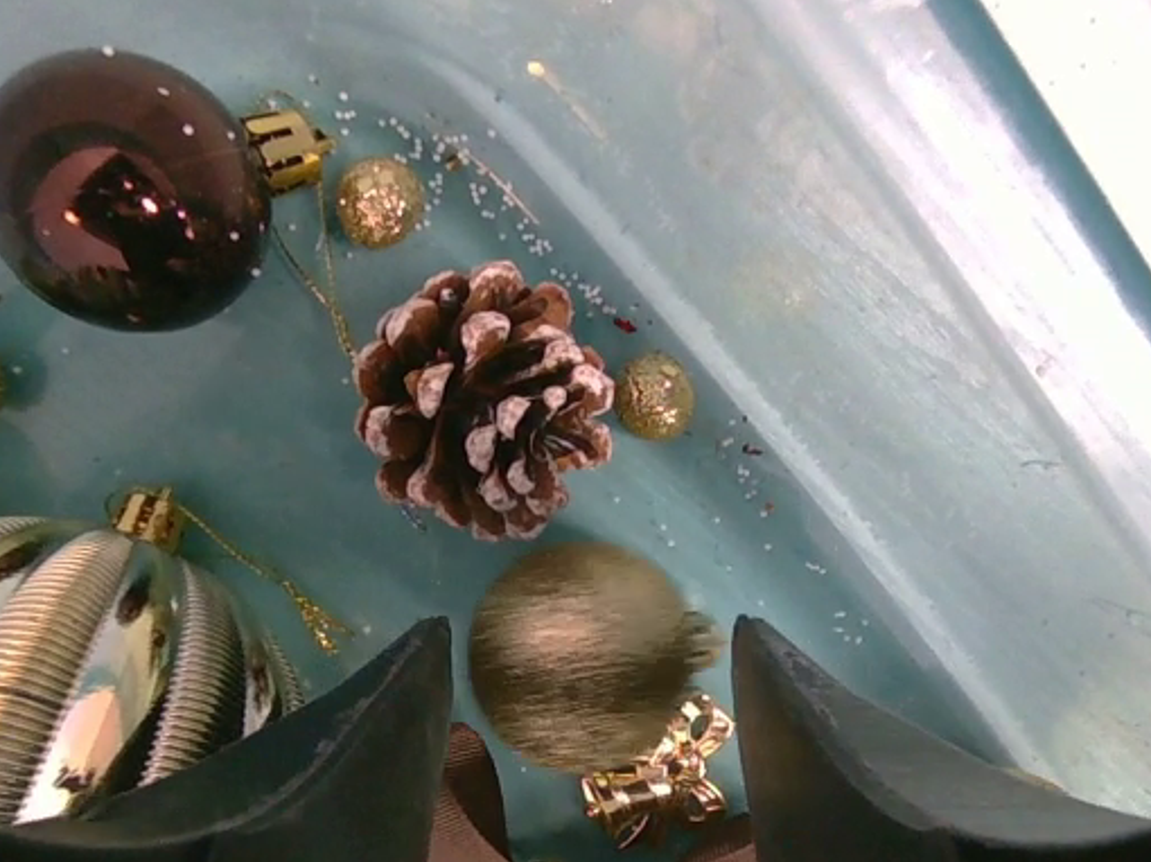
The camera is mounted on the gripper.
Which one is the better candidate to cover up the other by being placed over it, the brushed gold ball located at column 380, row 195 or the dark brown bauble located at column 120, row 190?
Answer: the dark brown bauble
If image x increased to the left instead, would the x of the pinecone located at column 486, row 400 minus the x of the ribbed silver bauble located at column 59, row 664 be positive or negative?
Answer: negative
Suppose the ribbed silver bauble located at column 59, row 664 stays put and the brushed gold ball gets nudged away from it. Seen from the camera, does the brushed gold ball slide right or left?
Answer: right
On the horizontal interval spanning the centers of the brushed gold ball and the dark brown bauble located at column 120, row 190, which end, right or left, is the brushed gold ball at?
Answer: right
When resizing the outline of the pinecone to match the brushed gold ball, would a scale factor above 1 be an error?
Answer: yes
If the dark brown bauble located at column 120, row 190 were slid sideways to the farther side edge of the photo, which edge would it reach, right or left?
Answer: right
